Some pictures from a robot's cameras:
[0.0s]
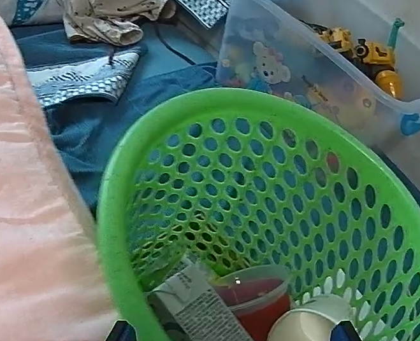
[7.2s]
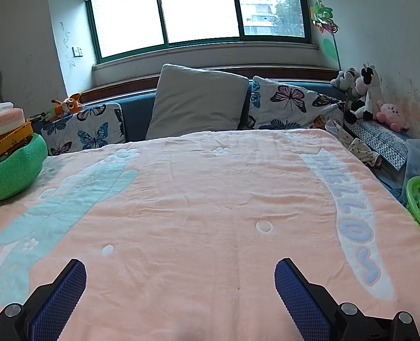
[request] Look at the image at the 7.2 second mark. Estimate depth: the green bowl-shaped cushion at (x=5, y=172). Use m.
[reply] 0.394
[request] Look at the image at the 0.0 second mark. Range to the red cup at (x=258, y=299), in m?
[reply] 0.311
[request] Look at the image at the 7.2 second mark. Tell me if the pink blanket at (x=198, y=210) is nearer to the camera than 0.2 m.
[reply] no
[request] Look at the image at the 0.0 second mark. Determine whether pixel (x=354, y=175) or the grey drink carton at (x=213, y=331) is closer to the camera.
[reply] grey drink carton at (x=213, y=331)
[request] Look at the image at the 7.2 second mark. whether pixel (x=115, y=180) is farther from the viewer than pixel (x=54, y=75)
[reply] no
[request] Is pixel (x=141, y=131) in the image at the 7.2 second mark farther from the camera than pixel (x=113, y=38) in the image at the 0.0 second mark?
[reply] yes
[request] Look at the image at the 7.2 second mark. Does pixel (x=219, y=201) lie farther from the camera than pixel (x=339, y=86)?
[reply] no
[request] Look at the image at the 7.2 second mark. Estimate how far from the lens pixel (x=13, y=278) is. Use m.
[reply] 0.236
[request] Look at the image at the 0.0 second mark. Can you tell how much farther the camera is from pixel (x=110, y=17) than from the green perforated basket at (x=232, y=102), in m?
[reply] 0.574
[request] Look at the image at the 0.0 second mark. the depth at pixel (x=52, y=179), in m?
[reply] 0.228
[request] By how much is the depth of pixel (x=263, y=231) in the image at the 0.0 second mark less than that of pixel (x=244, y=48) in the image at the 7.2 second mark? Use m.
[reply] 1.418
